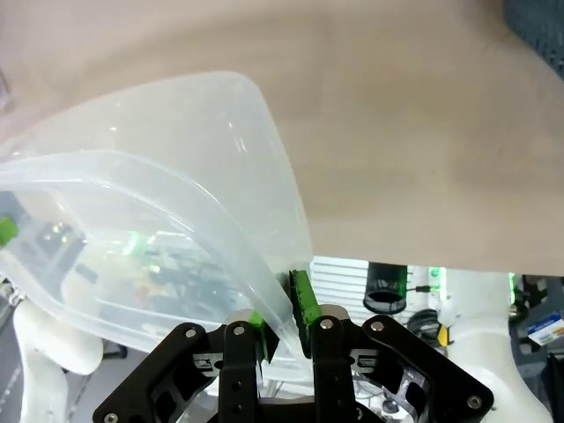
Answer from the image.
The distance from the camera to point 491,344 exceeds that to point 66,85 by 2.0 inches.
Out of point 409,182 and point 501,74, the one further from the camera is point 409,182.
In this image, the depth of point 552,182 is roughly 9.6 inches.
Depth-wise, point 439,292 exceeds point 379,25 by 12.4 inches.
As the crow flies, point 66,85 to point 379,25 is 14.7 inches.
